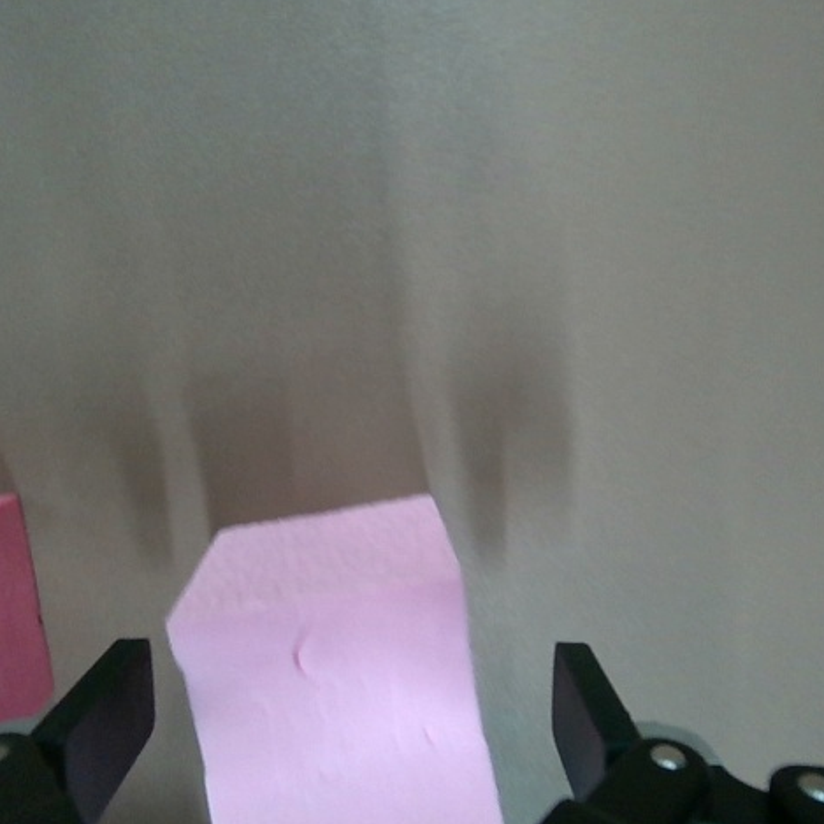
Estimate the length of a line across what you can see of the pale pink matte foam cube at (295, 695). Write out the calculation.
Real size ≈ 5.4 cm
Endpoints: (194, 713), (471, 665)
Size in the image = √((471 - 194)² + (713 - 665)²) = 281 px
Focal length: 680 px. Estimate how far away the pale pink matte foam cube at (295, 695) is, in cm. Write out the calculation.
Distance = focal length · real size / size in the image = 680 · 5.4 / 281 = 13.1 cm
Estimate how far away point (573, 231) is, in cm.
18.0
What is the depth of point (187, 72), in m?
0.170
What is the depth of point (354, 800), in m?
0.134
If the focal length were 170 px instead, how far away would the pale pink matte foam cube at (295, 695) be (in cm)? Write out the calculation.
Distance = focal length · real size / size in the image = 170 · 5.4 / 281 = 3.3 cm
